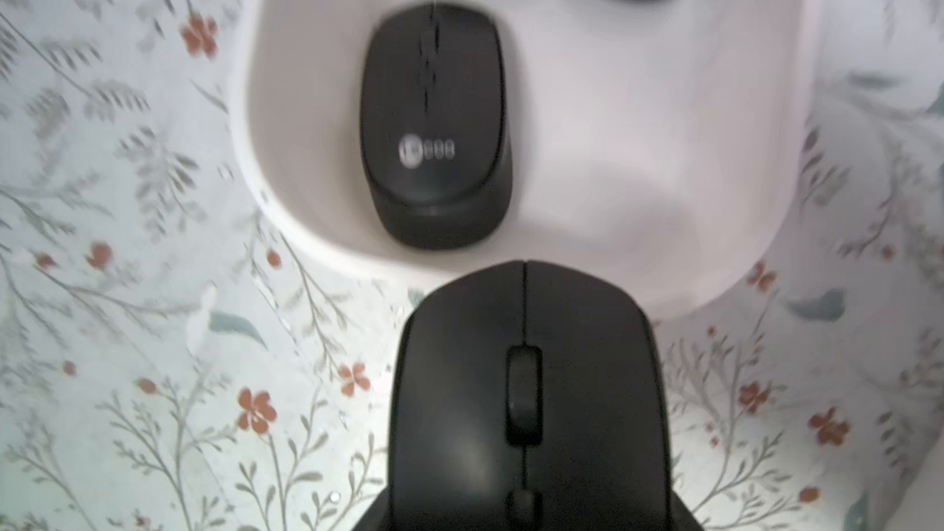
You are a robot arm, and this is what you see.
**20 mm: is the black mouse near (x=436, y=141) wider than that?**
yes

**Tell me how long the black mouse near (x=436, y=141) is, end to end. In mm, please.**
I'd guess 96 mm.

